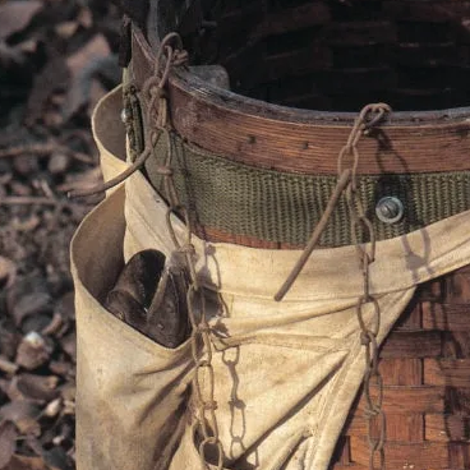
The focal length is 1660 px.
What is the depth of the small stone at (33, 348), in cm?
337.5
